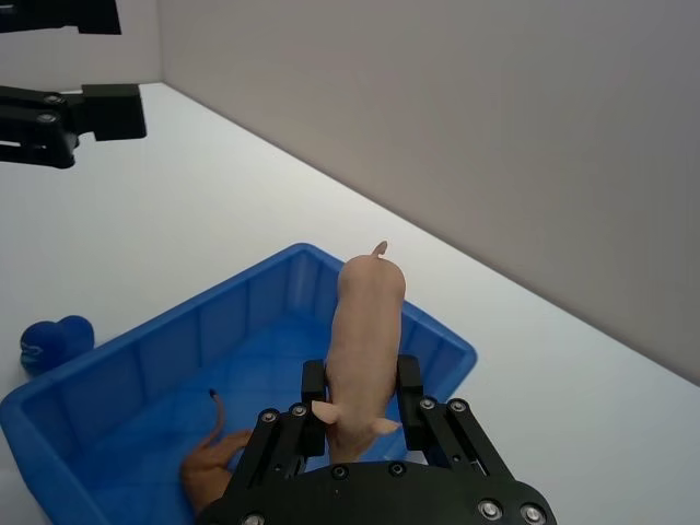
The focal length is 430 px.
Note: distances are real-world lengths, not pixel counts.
The direct distance between the spot at pixel [581, 254] and the spot at pixel [403, 85] works out to 291 mm.
The direct distance between the spot at pixel [546, 483] and the spot at pixel [82, 78] works out to 873 mm.
The direct distance between the spot at pixel [566, 203] and the spot at pixel [353, 181] works out to 298 mm.
Between the spot at pixel [546, 483] and the spot at pixel [82, 78], the more distant from the lens is the spot at pixel [82, 78].
The spot at pixel [353, 181] lies at roughly 648 mm from the camera.
The nearer to the camera, of the spot at pixel [154, 149] and the spot at pixel [403, 85], is the spot at pixel [403, 85].
The depth at the spot at pixel [566, 203] is 466 mm.
